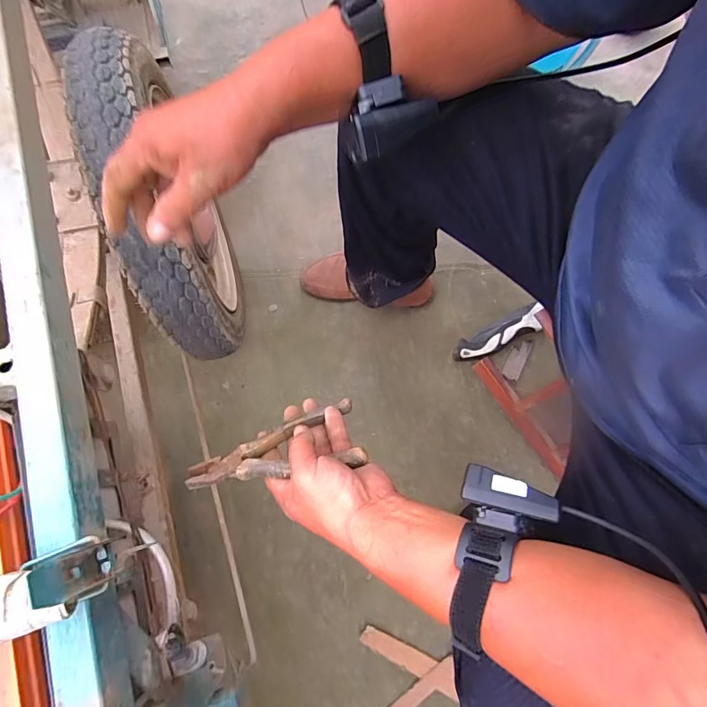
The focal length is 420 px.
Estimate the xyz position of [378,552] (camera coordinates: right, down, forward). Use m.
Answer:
(0.018, 0.145, 0.307)

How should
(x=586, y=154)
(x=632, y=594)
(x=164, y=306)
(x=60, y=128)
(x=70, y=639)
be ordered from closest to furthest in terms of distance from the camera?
1. (x=632, y=594)
2. (x=70, y=639)
3. (x=586, y=154)
4. (x=164, y=306)
5. (x=60, y=128)

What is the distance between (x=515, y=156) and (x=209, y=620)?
777 mm

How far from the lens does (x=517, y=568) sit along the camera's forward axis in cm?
26.8

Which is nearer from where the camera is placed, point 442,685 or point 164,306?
point 164,306

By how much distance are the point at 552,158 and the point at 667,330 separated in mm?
220

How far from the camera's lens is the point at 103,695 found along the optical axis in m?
0.270

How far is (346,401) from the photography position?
0.422 metres

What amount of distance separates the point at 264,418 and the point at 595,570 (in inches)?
23.48

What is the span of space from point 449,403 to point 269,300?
40.1 centimetres

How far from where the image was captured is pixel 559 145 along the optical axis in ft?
1.216

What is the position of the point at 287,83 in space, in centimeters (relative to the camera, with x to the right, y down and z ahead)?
(-4.4, -18.0, 27.9)

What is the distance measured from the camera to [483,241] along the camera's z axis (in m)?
0.454

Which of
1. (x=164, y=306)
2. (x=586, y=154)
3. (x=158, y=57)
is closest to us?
(x=586, y=154)

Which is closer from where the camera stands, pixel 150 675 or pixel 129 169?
pixel 129 169

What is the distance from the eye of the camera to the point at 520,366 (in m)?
0.795

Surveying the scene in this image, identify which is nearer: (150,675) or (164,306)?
(150,675)

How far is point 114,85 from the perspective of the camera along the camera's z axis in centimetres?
42.7

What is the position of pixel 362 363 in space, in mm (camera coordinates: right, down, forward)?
(18, 20, 801)

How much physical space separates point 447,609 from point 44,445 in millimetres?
314

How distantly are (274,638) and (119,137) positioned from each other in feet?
2.469

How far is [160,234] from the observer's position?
319 mm

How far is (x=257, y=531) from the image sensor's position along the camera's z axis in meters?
0.731
